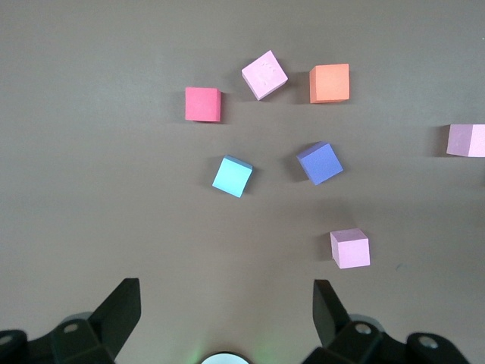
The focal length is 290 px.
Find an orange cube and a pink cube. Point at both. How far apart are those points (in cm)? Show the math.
Orange cube: pixel (329, 79), depth ~ 53.1 cm
Pink cube: pixel (349, 243), depth ~ 59.1 cm
Gap across the image ~ 31.4 cm
Depth gap = 59.1 - 53.1 = 6.0 cm
Distance = sqrt(gap across the image**2 + depth gap**2) = sqrt(31.4**2 + 6.0**2) = 32.0 cm
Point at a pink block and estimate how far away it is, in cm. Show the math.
Location: (263, 75)
Edge pixels: (249, 85), (279, 65)
Apparent size = sqrt((279 - 249)**2 + (85 - 65)**2) = 36 px
Real size ~ 6.5 cm
Depth = focal length * real size / apparent size = 290 * 6.5 / 36 = 52.4 cm
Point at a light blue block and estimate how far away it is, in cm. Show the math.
Location: (233, 174)
Edge pixels: (225, 191), (239, 160)
Apparent size = sqrt((239 - 225)**2 + (191 - 160)**2) = 34 px
Real size ~ 6.7 cm
Depth = focal length * real size / apparent size = 290 * 6.7 / 34 = 57.1 cm
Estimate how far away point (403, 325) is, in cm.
69.3
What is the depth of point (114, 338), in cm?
12.3
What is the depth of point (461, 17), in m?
0.56
